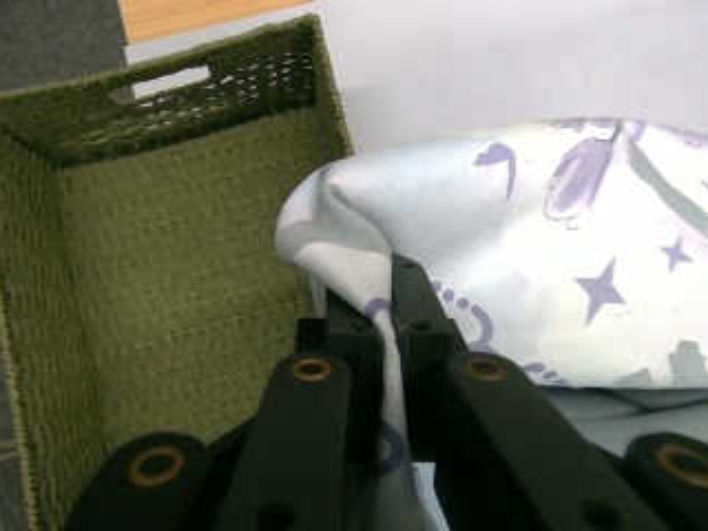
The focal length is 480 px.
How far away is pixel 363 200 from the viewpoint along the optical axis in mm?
123

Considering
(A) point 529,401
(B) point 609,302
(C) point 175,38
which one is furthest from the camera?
(C) point 175,38

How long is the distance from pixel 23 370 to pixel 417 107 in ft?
1.27

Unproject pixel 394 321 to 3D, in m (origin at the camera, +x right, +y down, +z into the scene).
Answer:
(0.007, 0.010, 0.090)

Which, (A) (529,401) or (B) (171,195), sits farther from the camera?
(B) (171,195)

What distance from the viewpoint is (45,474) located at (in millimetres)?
300

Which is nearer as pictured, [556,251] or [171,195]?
[556,251]

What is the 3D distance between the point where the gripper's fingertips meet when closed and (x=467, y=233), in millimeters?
57

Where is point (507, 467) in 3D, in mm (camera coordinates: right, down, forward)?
(17, 22, 54)

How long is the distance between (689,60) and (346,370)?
568mm

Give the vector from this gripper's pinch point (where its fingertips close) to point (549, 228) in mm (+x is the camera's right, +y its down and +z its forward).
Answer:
(65, -19, 57)

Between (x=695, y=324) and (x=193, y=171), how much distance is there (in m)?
0.38

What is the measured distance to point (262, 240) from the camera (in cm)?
42.5

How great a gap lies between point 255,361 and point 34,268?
18.9cm

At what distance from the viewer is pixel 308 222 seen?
0.11 m

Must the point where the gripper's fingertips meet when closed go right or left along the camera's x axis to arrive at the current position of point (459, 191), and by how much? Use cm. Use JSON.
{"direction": "right", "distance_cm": 2.8}

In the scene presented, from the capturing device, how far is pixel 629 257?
6.91 inches

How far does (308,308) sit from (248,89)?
19.4cm

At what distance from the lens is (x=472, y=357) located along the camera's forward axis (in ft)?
0.25

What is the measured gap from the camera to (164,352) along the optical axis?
1.336 feet

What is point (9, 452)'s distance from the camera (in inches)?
39.37

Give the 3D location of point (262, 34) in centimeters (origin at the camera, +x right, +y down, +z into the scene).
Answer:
(-6.5, -16.3, 33.2)

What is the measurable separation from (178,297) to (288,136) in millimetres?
177

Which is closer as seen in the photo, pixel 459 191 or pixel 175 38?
pixel 459 191

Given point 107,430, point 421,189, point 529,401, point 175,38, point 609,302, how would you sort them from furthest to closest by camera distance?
point 175,38, point 107,430, point 609,302, point 421,189, point 529,401

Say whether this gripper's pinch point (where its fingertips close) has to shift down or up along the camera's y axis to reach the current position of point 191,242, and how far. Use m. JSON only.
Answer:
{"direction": "up", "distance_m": 0.027}

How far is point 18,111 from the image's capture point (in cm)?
33.4
